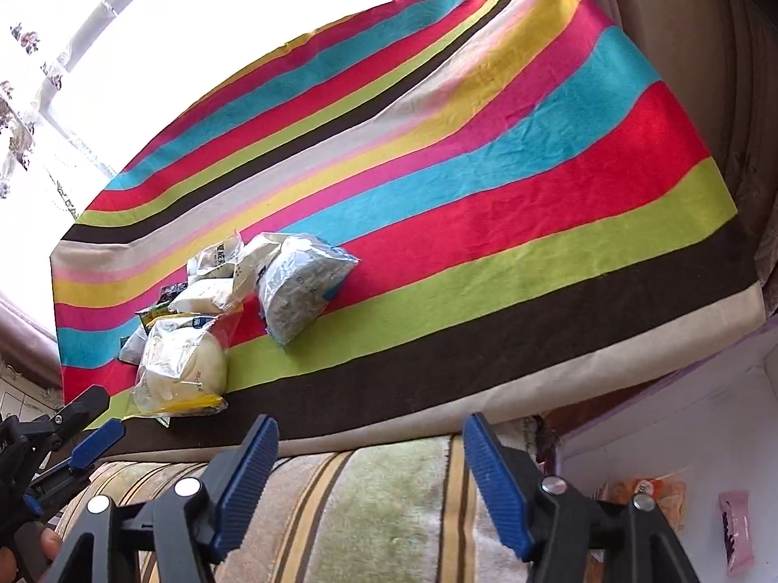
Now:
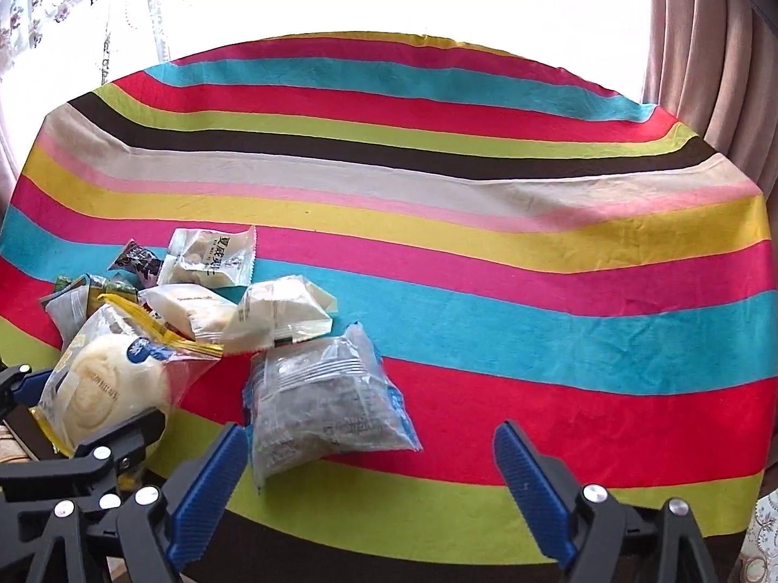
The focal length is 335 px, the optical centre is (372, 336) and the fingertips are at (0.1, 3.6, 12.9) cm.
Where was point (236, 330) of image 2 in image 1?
[238, 282]
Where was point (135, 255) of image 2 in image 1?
[168, 291]
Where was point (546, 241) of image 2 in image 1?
[434, 121]
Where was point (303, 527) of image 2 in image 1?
[320, 361]
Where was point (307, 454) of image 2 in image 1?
[303, 312]
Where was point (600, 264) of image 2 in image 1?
[475, 109]
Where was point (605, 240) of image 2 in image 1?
[471, 92]
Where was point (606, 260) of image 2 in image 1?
[478, 103]
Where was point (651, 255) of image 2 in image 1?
[506, 77]
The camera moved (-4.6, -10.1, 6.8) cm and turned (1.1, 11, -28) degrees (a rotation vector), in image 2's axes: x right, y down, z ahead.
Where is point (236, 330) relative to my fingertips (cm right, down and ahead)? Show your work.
Same point in image 1: (238, 282)
Lens distortion: too large to triangulate
Depth ≈ 16.8 cm
Right of the camera ≈ -7.2 cm
Down from the camera ≈ -0.3 cm
Offset = (right, down, depth) − fingertips = (-7.2, -0.3, 16.8) − (0.1, 3.6, 12.9) = (-7.3, -3.9, 3.9) cm
Would closing now pinch that exact spot? no
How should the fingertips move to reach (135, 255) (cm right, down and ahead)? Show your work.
Same point in image 1: (168, 291)
Lens distortion: too large to triangulate
Depth ≈ 22.2 cm
Right of the camera ≈ -19.8 cm
Down from the camera ≈ -6.7 cm
Offset = (right, down, depth) − fingertips = (-19.8, -6.7, 22.2) − (0.1, 3.6, 12.9) = (-19.9, -10.3, 9.3) cm
Would closing now pinch that exact spot? no
